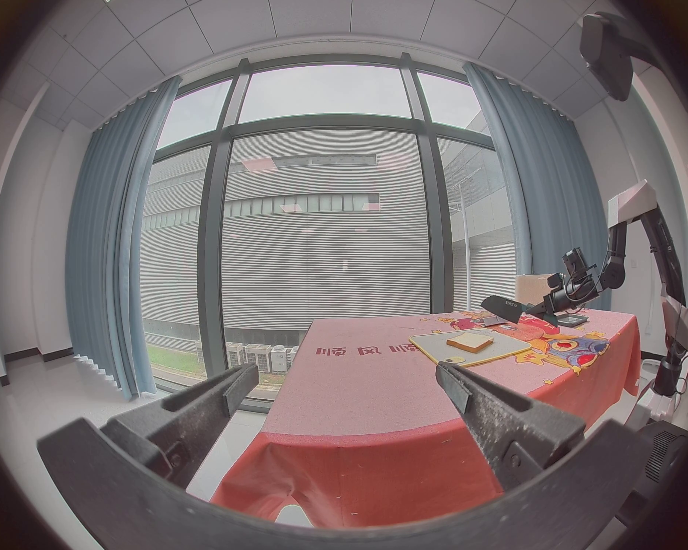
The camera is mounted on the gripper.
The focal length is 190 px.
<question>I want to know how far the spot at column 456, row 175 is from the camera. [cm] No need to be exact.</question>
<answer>Close to 120 centimetres.</answer>
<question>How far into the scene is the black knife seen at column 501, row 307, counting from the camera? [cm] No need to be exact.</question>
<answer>Roughly 52 centimetres.</answer>
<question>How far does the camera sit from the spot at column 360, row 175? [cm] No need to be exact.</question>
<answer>Somewhere near 121 centimetres.</answer>
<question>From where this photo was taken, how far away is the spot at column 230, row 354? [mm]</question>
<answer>1189 millimetres, roughly.</answer>
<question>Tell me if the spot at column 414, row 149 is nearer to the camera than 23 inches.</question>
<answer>Nope</answer>
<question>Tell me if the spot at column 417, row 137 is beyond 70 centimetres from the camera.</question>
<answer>Yep</answer>
